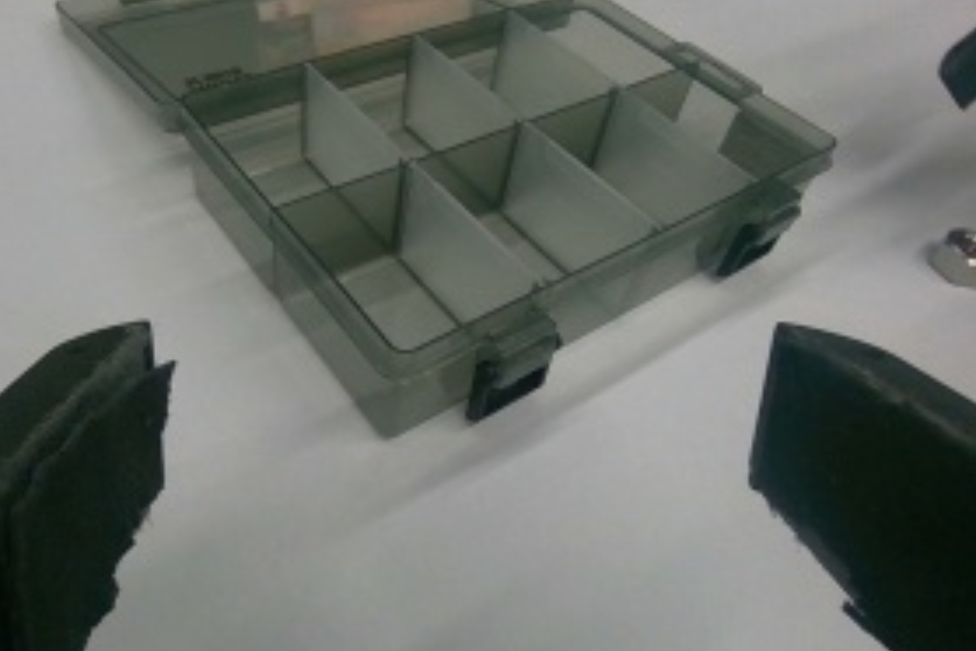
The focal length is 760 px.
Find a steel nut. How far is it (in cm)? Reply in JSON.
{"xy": [967, 253], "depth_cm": 29.0}
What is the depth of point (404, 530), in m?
0.20
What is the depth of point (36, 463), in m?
0.07
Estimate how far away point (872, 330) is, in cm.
27.5
